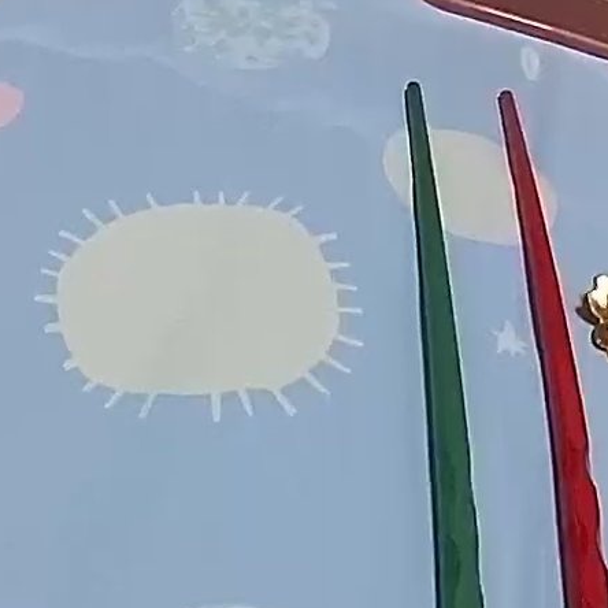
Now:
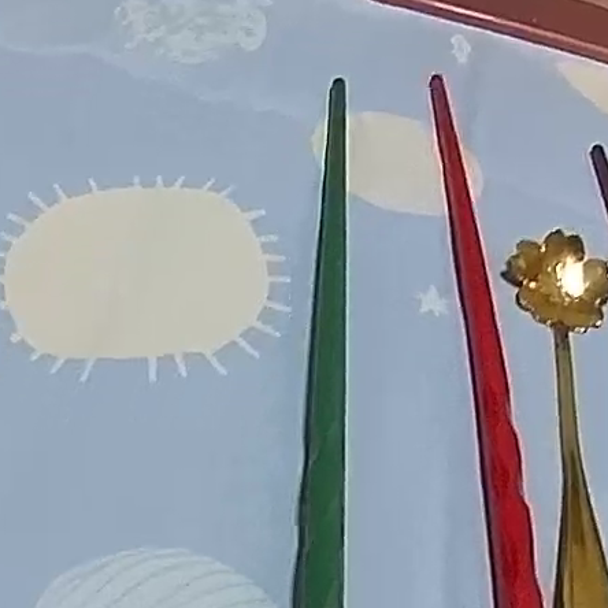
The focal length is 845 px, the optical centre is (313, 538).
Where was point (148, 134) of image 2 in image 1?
[209, 148]
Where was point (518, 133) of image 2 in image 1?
[590, 156]
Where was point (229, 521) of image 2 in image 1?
[297, 578]
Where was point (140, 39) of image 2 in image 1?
[198, 43]
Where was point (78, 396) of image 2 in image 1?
[137, 436]
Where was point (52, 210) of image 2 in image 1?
[108, 227]
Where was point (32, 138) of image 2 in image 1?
[85, 148]
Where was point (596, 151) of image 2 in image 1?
out of view
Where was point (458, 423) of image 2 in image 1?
[534, 474]
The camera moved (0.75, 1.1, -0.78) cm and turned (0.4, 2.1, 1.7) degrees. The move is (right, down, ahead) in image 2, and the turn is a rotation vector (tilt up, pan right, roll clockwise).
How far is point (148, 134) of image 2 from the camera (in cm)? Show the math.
Match in image 1: (209, 148)
Lens distortion: too large to triangulate
Depth ≈ 20.5 cm
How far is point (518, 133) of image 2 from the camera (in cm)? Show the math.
Match in image 1: (590, 156)
Lens distortion: too large to triangulate
Depth ≈ 23.8 cm
